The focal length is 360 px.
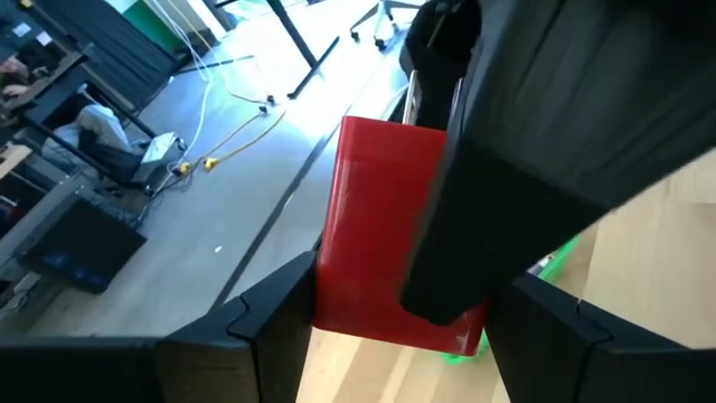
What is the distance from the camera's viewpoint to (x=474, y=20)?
0.457 feet

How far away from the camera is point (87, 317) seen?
228.7 centimetres

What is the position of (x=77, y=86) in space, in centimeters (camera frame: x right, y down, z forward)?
(-209.2, -87.3, 264.1)

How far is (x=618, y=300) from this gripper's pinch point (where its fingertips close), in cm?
29.1

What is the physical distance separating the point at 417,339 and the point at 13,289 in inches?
138.04

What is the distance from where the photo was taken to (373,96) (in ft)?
7.668

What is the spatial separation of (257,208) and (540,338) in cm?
218.8

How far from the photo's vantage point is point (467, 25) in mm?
140

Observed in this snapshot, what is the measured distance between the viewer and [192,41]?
4.633 meters

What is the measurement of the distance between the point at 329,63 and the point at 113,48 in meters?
2.914

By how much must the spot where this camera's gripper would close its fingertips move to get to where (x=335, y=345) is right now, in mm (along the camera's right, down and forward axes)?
(-39, 136, 291)

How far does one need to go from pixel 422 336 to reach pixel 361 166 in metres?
0.046

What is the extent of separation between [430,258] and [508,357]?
0.035 metres

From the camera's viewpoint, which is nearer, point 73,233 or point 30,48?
point 73,233

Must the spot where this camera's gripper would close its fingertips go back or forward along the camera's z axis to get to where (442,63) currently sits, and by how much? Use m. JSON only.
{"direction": "forward", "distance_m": 0.033}

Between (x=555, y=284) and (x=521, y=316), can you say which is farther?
(x=555, y=284)

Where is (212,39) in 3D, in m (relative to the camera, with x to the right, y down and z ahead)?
(-1.926, -2.132, 4.636)

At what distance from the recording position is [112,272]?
242.8 cm

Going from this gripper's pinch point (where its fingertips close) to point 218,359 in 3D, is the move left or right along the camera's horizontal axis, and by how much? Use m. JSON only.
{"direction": "left", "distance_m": 0.030}

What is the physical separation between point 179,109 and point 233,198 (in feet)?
7.098

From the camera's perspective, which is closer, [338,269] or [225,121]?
[338,269]

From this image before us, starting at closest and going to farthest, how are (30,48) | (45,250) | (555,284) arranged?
1. (555,284)
2. (45,250)
3. (30,48)

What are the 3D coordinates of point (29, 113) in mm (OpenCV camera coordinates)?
(-2246, -619, 2426)

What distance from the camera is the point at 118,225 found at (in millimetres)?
2413

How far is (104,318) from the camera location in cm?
219.5

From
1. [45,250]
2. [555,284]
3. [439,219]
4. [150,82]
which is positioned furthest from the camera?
[150,82]

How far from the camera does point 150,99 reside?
4.469 meters
